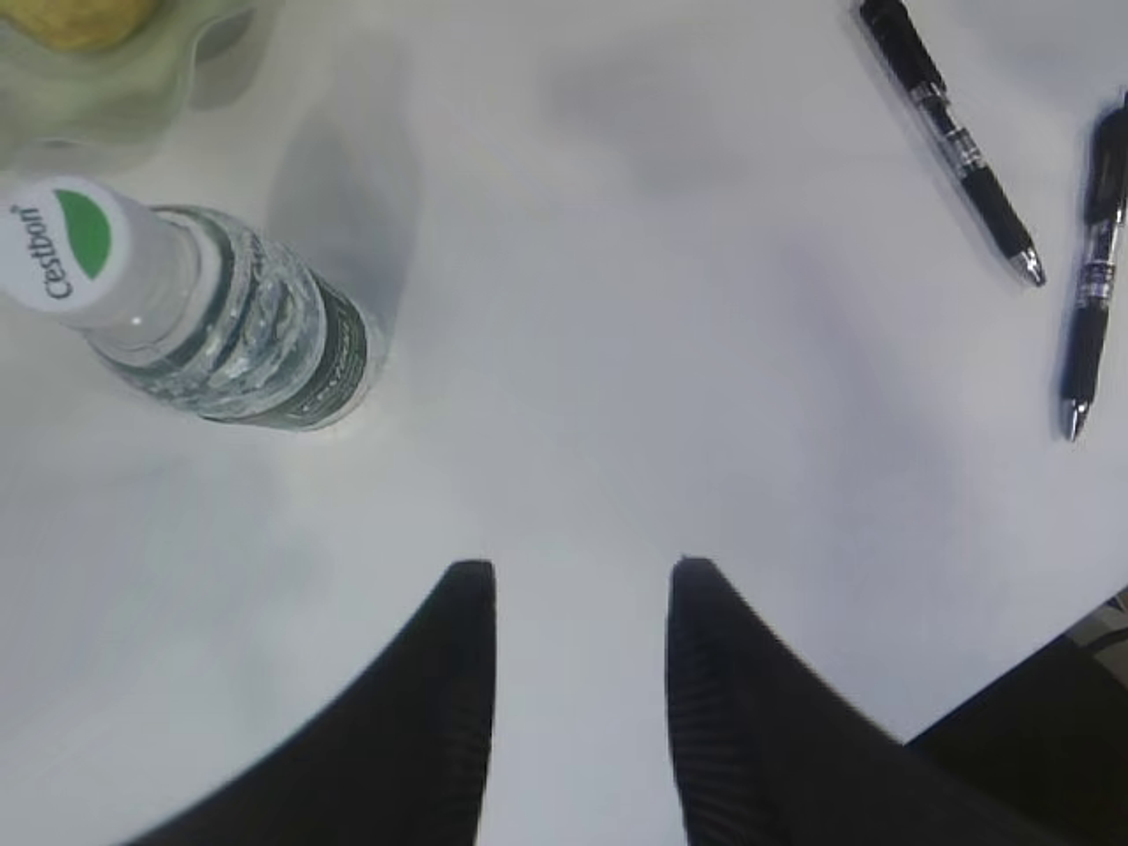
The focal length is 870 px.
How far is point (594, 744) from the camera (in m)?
0.352
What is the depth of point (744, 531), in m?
0.358
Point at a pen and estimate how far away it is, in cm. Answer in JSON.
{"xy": [894, 48], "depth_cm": 36.9}
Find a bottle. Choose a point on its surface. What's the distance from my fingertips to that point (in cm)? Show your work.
Where the fingertips would meet: pixel (581, 621), depth ~ 12.0 cm
Bottle: pixel (201, 309), depth ~ 23.1 cm
Forward = object depth - fingertip depth = 23.1 - 12.0 = 11.1 cm
Right of the fingertips ~ -9.9 cm
Down from the fingertips ~ -5.4 cm
Distance = sqrt(forward**2 + right**2 + down**2) = sqrt(11.1**2 + (-9.9)**2 + (-5.4)**2) = 15.8 cm
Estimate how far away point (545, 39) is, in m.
0.379
